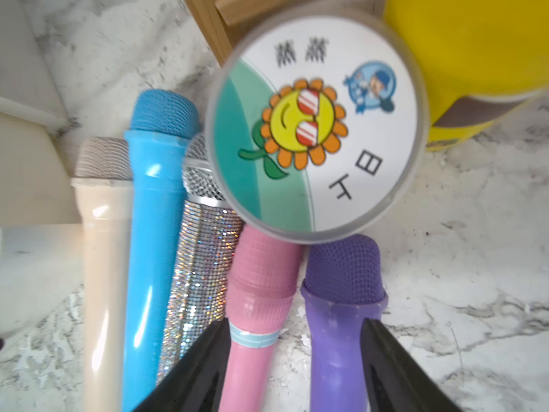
From where the camera is, is point 229,331 the more distant one compared to the pink microphone located at 264,271? Yes or no? Write "can't see it" for anything that's not in the picture.

No

Depth reading at point 295,49?

Around 87 mm

Report the depth value at the purple microphone located at 343,271. Write "can't see it" for anything that's not in the picture.

Around 120 mm

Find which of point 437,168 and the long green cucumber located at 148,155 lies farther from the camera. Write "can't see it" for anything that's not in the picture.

can't see it

